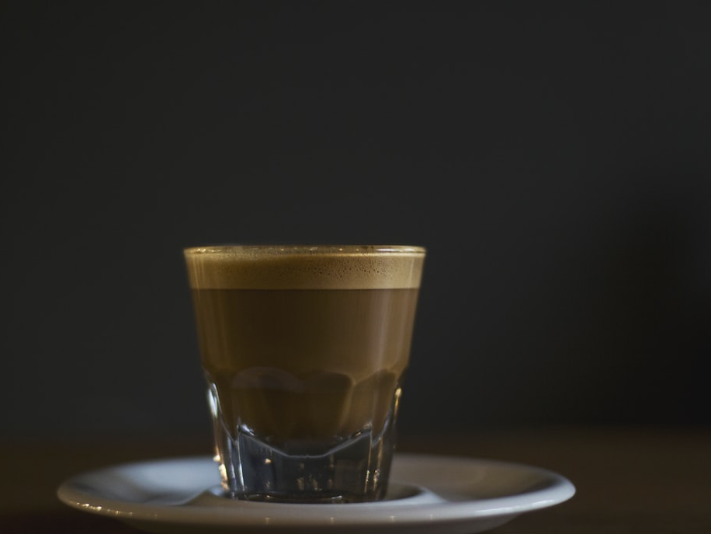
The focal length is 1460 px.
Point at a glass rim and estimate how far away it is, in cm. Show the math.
Position in the image: (308, 249)
Edges: (184, 250), (425, 250)
Size in pixels = 425 - 184 = 241 px
True size ≈ 7.7 cm
Distance = focal length * true size / size in pixels = 1460 * 7.7 / 241 = 46.6 cm
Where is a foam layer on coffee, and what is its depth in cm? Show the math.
Position in the image: (304, 267)
Edges: (187, 267), (420, 266)
Size in pixels = sqrt((420 - 187)^2 + (267 - 266)^2) = 233 px
True size ≈ 7.5 cm
Distance = focal length * true size / size in pixels = 1460 * 7.5 / 233 = 47.0 cm
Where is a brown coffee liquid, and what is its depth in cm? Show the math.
Position in the image: (304, 358)
Edges: (202, 360), (407, 357)
Size in pixels = sqrt((407 - 202)^2 + (360 - 357)^2) = 205 px
True size ≈ 6.6 cm
Distance = focal length * true size / size in pixels = 1460 * 6.6 / 205 = 47.0 cm
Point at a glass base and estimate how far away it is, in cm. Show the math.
Position in the image: (305, 464)
Edges: (218, 462), (389, 465)
Size in pixels = sqrt((389 - 218)^2 + (465 - 462)^2) = 171 px
True size ≈ 5.6 cm
Distance = focal length * true size / size in pixels = 1460 * 5.6 / 171 = 47.8 cm
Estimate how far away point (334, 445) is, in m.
0.475
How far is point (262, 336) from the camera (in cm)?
46.9
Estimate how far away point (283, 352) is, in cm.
46.7
